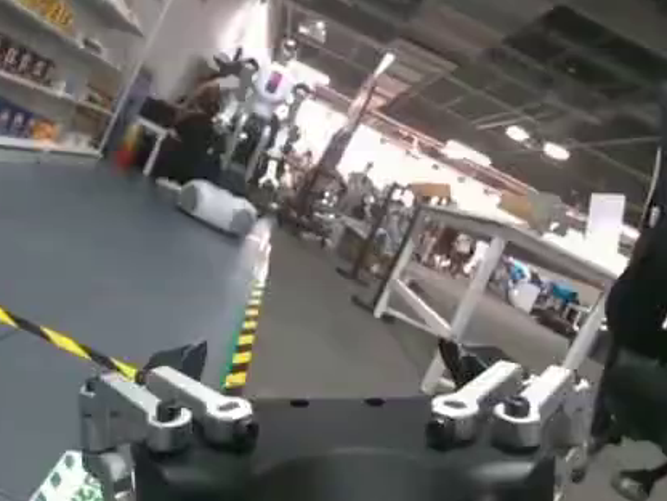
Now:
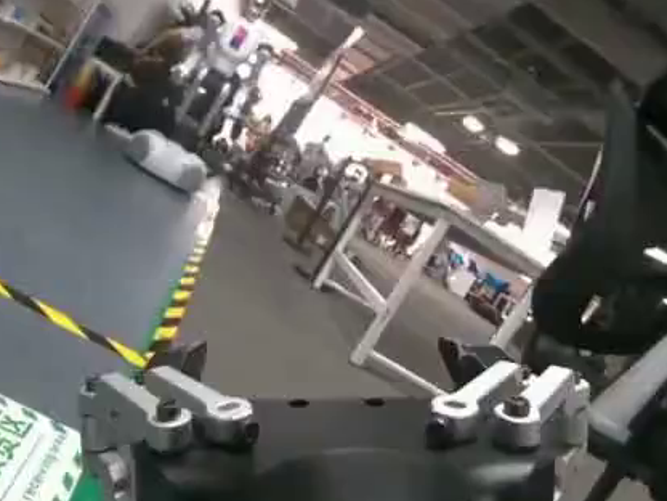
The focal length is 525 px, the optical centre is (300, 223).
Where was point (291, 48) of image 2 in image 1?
[324, 83]
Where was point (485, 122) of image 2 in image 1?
[529, 130]
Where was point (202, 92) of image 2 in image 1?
[244, 137]
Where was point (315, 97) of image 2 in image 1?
[353, 127]
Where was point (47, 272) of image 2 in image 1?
[119, 330]
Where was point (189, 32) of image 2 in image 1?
[226, 82]
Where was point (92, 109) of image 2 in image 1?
[142, 167]
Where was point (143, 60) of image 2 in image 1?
[185, 114]
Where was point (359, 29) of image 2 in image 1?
[390, 55]
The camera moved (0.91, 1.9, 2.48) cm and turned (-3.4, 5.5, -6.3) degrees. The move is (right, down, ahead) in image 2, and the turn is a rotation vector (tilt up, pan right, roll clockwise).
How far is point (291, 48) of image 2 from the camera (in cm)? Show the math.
In image 1: (324, 83)
Lens distortion: small
Without the rotation = (324, 83) rotated by (3.4, -5.5, 6.3) degrees = (291, 50)
Shift in y = 50 - 48 = 2 px, too small to triangulate
Depth ~ 685.8 cm
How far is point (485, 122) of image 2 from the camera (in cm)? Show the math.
In image 1: (529, 130)
Lens distortion: small
Without the rotation = (529, 130) rotated by (3.4, -5.5, 6.3) degrees = (484, 124)
Shift in y = 124 - 122 = 2 px, too small to triangulate
Depth ~ 698.2 cm
